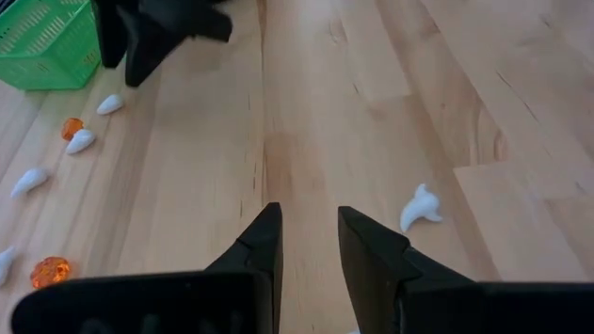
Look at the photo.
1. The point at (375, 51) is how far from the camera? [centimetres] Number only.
30.4
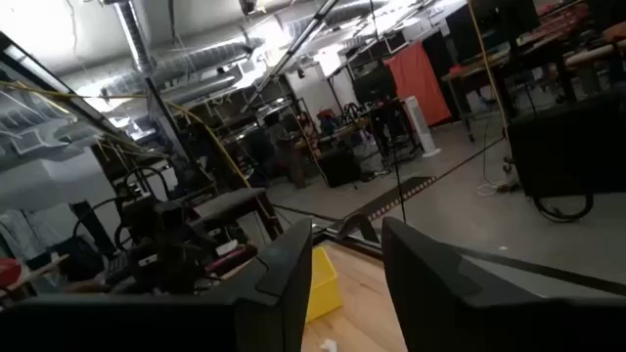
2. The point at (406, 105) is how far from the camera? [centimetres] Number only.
457.0
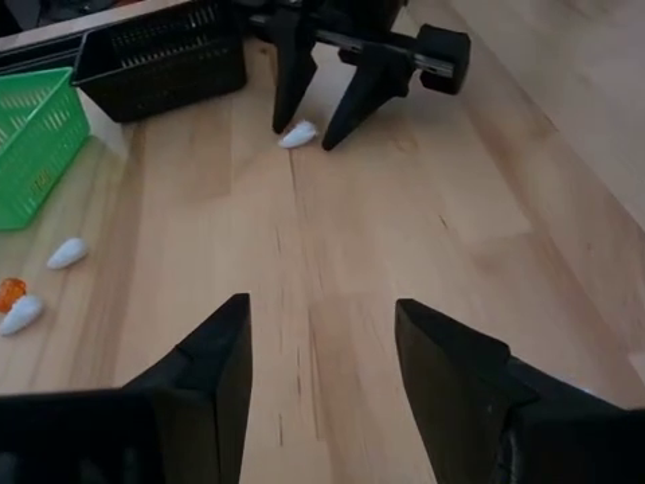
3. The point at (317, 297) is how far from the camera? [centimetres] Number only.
24.4
